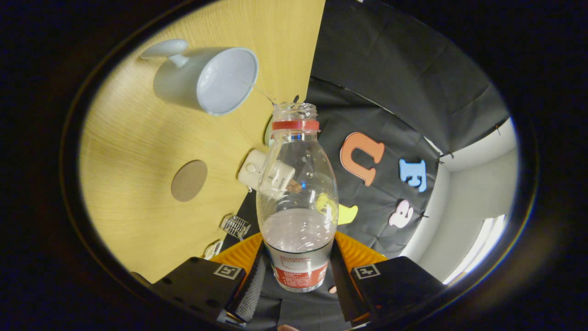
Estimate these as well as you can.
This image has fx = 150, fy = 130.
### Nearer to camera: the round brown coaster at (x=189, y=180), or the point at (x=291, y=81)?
the round brown coaster at (x=189, y=180)

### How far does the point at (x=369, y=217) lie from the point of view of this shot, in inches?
about 34.7 in

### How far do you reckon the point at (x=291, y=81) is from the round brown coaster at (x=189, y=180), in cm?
about 53.4 cm

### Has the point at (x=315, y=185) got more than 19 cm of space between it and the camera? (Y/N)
N

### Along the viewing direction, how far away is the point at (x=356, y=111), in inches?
about 35.7 in

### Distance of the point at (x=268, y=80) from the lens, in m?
about 0.357 m

